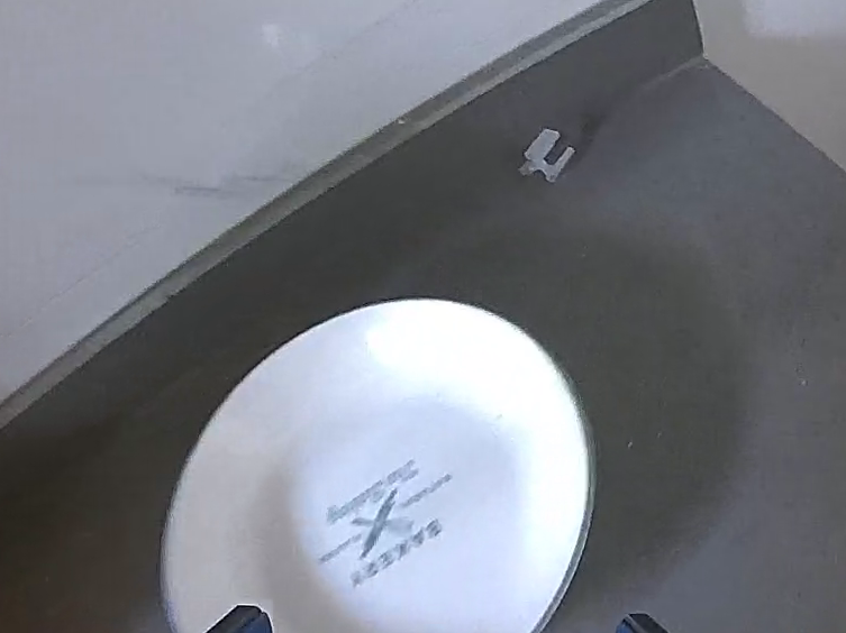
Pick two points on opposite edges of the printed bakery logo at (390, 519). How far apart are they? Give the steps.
Physical size ≈ 5.4 cm
Opposite edges: (319, 561), (434, 494)
Size in the image = √((434 − 319)² + (561 − 494)²) = 133 px
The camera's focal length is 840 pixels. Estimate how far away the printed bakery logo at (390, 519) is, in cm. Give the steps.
Distance from the camera = focal length × physical size / size in the image = 840 × 5.4 / 133 = 34.1 cm
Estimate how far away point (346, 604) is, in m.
0.313
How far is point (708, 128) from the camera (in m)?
0.363
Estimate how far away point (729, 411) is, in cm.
29.4
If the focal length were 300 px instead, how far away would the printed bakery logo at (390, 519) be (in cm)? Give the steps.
Distance from the camera = focal length × physical size / size in the image = 300 × 5.4 / 133 = 12.2 cm
